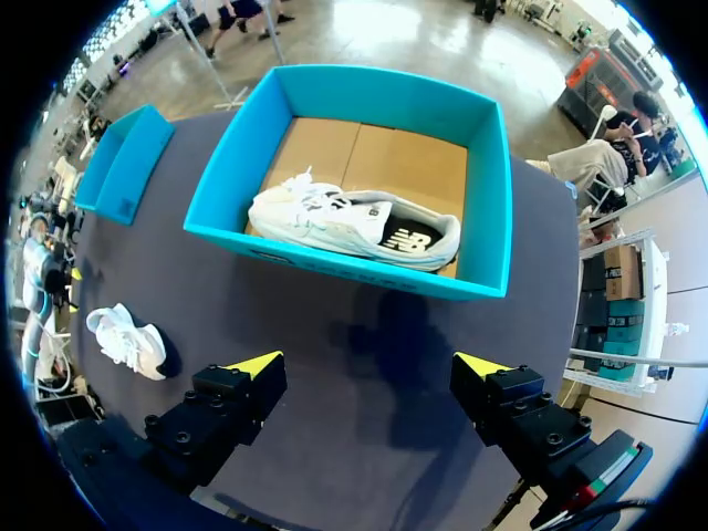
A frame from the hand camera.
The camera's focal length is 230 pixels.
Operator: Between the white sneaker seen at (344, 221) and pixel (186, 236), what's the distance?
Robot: 0.351 meters
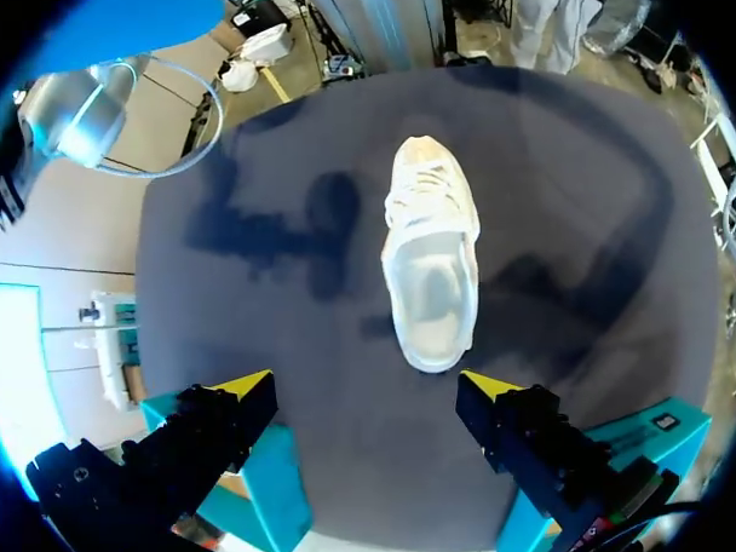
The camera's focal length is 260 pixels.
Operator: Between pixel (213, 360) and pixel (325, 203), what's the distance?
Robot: 0.391 meters
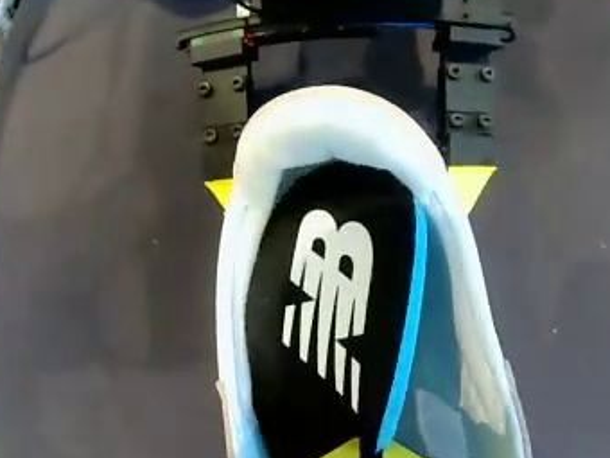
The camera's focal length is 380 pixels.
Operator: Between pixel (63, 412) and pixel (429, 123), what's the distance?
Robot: 0.323 meters
